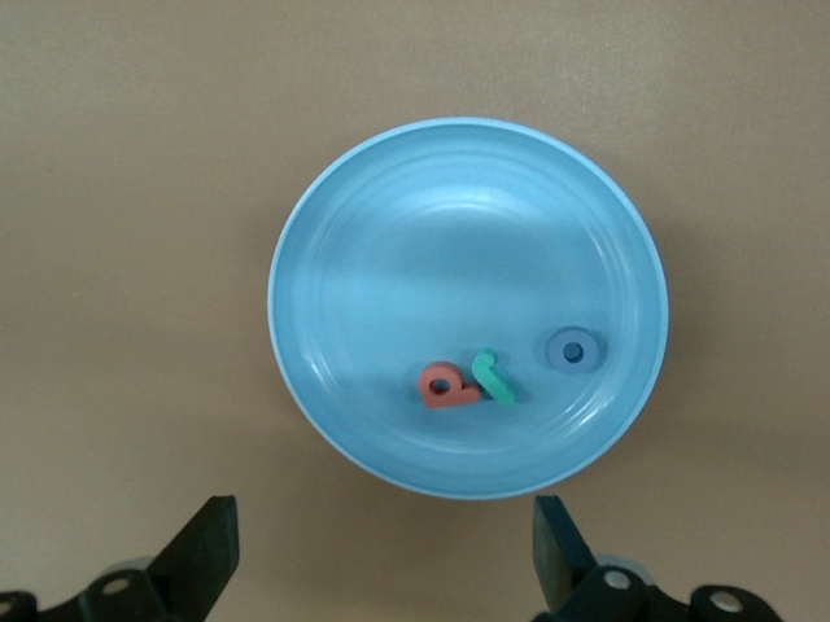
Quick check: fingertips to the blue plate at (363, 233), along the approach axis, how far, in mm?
That'd be 107 millimetres.
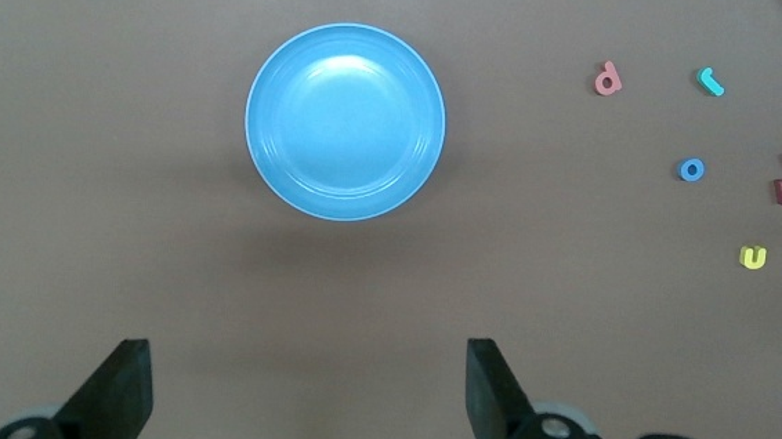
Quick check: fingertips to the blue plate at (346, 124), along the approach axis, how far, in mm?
That'd be 393 millimetres.
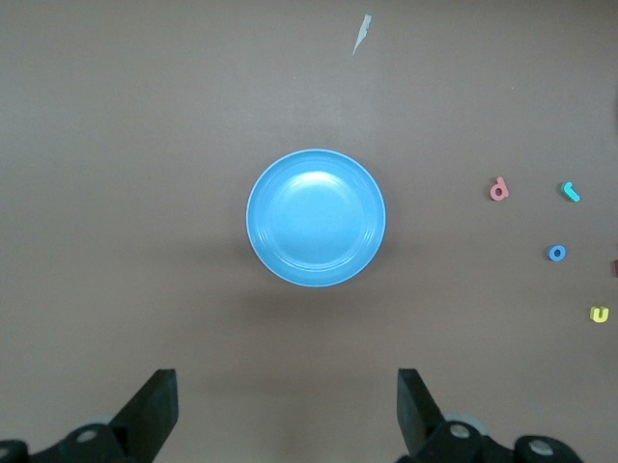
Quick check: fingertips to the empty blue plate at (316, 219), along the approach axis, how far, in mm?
That'd be 394 millimetres.
